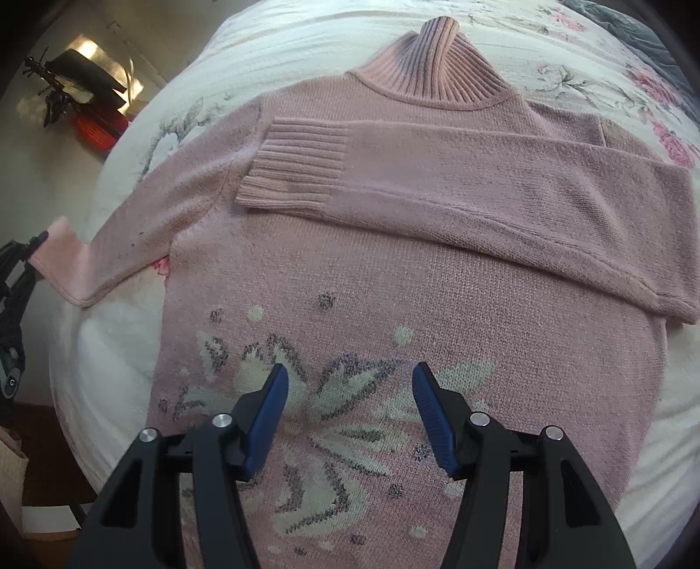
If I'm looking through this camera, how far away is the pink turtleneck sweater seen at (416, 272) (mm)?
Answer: 170
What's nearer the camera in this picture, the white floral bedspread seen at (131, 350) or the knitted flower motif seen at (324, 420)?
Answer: knitted flower motif
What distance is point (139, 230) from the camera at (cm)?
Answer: 23.6
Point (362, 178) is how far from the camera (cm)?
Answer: 18.6
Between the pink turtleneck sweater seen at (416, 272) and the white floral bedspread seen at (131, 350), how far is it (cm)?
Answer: 28.8
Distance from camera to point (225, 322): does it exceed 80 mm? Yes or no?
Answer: yes
